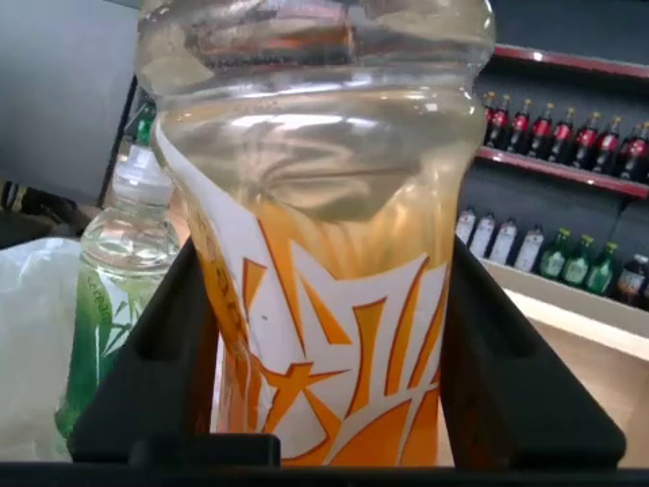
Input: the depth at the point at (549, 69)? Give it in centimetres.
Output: around 220.1 centimetres
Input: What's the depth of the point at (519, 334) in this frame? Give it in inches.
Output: around 3.4 inches
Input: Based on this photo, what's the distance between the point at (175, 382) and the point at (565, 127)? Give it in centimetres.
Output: around 234.3 centimetres
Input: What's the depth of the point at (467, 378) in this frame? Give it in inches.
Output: around 3.4 inches
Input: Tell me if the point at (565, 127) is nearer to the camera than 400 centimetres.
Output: yes
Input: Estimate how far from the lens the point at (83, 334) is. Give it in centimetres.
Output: around 28.8 centimetres
